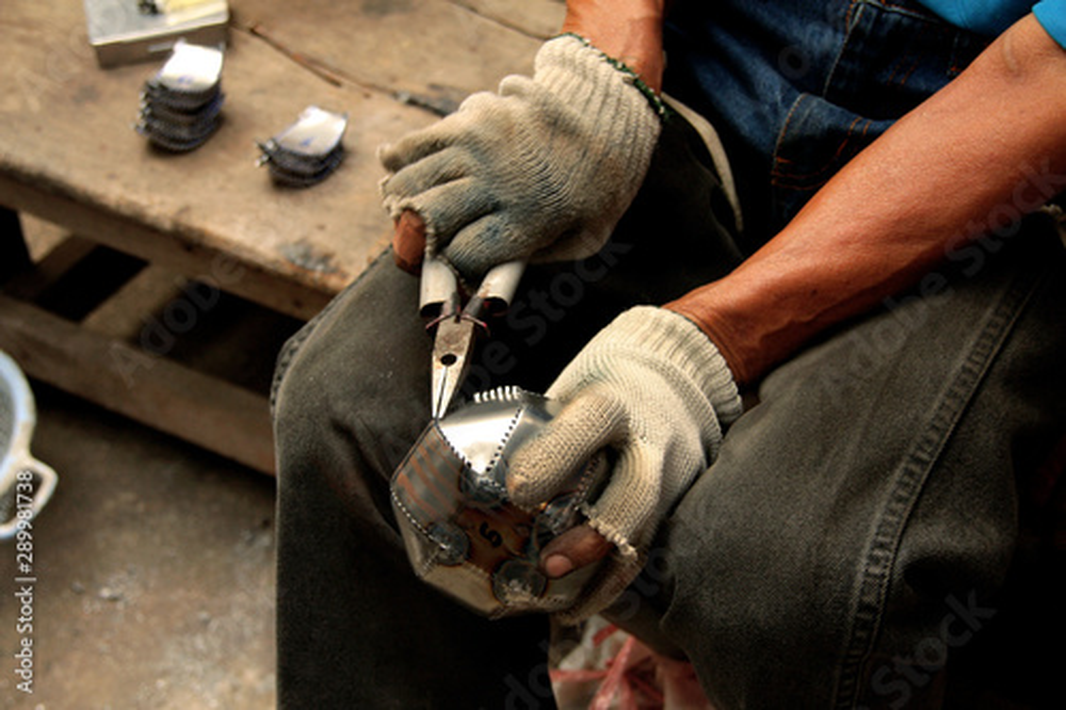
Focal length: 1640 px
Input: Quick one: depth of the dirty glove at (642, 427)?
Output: 0.869 m
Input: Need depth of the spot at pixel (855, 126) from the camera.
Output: 1.009 m
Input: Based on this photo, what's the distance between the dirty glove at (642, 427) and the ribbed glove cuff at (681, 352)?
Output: 0.070 m
